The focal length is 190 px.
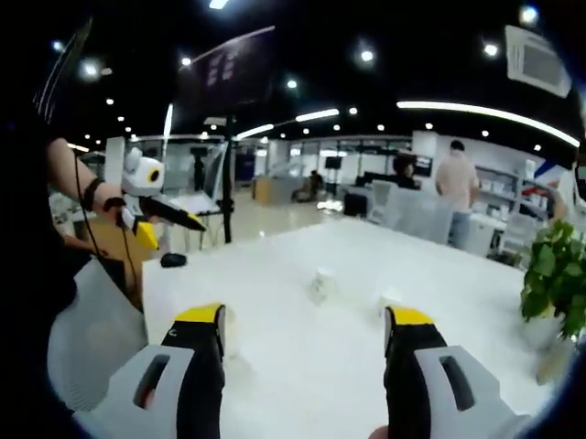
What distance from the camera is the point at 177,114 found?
0.668 metres

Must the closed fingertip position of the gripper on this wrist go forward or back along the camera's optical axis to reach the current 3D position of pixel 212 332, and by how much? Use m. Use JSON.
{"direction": "back", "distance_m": 0.056}

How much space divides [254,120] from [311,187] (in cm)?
265.2

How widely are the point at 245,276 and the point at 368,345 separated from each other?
373 millimetres

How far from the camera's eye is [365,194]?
440.0 cm

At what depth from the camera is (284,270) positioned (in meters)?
0.581

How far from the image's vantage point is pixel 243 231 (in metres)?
3.198

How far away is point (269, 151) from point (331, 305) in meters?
5.650

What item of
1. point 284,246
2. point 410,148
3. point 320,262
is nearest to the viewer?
point 320,262

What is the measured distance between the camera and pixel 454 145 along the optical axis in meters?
1.738

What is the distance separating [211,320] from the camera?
0.265 feet

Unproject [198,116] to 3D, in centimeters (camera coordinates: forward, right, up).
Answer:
(63.3, -43.6, 44.2)

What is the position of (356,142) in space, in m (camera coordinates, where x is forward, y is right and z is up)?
(5.157, 1.550, 2.343)

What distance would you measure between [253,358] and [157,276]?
0.398 metres

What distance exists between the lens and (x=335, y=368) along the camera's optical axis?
253 mm

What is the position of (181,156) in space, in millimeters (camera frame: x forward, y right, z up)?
(4603, -3516, 1915)

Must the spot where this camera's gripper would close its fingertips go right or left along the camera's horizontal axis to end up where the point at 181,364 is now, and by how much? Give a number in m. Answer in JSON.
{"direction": "left", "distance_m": 0.056}

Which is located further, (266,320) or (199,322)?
(266,320)

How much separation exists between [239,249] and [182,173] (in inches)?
210.92

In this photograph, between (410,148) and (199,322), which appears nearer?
(199,322)

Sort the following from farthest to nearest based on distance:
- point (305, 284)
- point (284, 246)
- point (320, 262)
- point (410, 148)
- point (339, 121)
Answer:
point (339, 121), point (410, 148), point (284, 246), point (320, 262), point (305, 284)

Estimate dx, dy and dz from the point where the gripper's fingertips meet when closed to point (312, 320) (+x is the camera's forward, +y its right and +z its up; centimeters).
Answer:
(24.6, 0.9, -15.1)

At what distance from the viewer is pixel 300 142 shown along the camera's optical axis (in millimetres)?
5458

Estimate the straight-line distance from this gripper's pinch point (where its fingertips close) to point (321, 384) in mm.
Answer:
215

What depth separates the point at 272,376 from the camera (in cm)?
23.1

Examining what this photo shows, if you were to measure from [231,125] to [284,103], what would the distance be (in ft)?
14.390

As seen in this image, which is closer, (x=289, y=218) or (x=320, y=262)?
(x=320, y=262)
